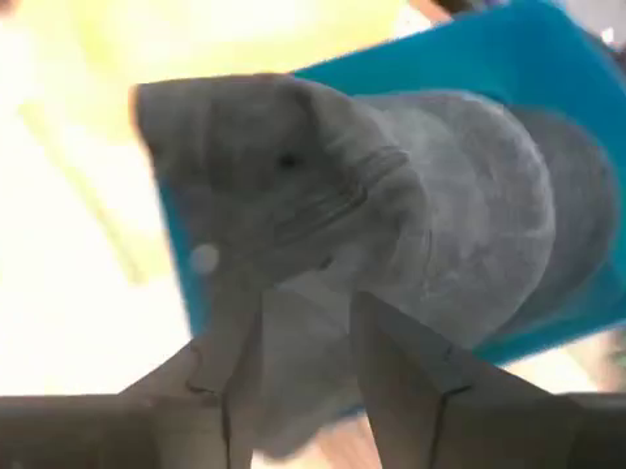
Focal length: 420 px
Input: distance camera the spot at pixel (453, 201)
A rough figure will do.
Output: Estimated at 8 inches.
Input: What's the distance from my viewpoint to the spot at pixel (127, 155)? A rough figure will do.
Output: That's 12 inches.
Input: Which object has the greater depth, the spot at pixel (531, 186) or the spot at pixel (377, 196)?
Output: The farther one is the spot at pixel (531, 186).
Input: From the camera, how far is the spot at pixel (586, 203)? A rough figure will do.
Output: I'd say 10 inches.
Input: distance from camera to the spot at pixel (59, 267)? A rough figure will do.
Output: Close to 11 inches.
